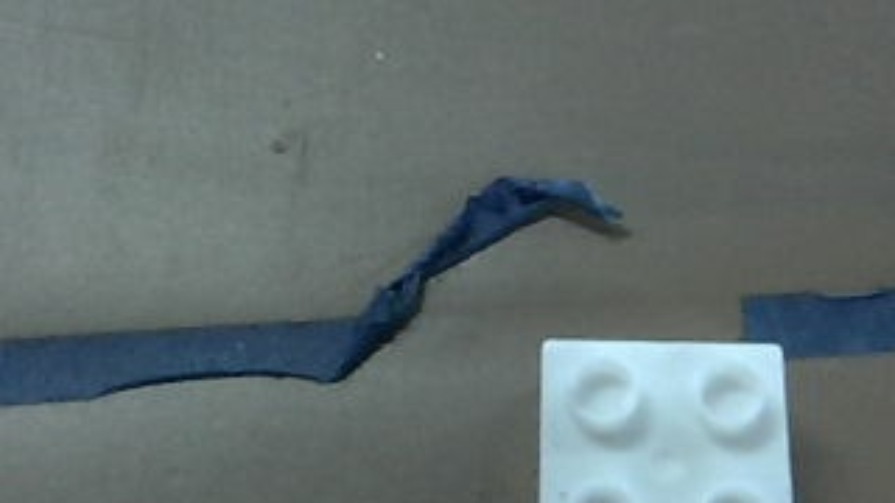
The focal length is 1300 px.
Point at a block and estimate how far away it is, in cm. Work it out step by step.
Location: (667, 484)
Endpoints: (541, 476), (790, 476)
Apparent span = 790 - 541 = 249 px
Actual span ≈ 3.1 cm
Depth = focal length × actual span / apparent span = 1300 × 3.1 / 249 = 16.2 cm
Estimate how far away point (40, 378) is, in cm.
19.0
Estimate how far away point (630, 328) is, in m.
0.19
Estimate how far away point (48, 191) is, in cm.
20.3
